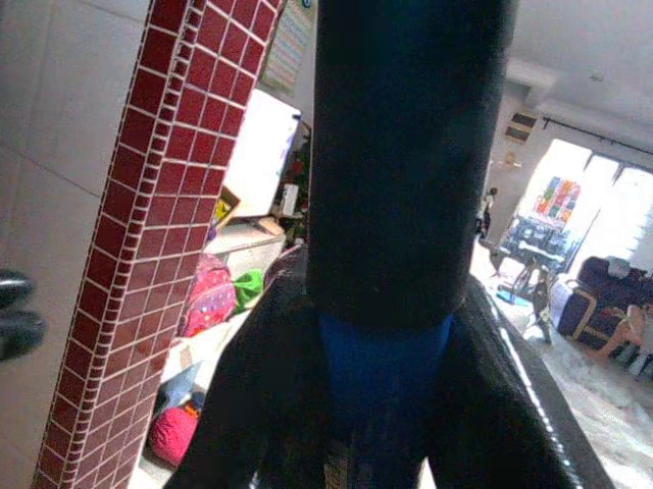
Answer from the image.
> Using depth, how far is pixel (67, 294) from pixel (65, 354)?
About 9.2 centimetres
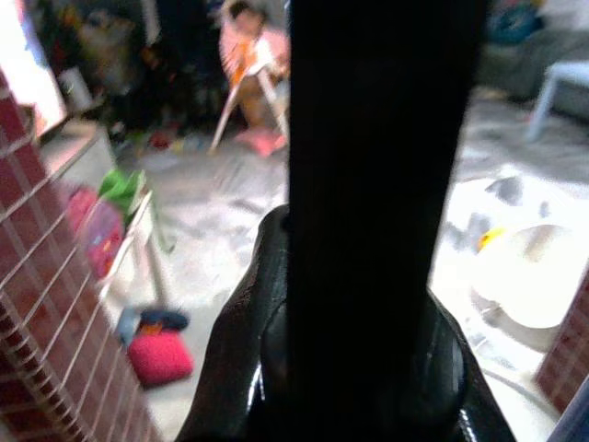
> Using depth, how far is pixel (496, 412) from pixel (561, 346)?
About 98.1 centimetres
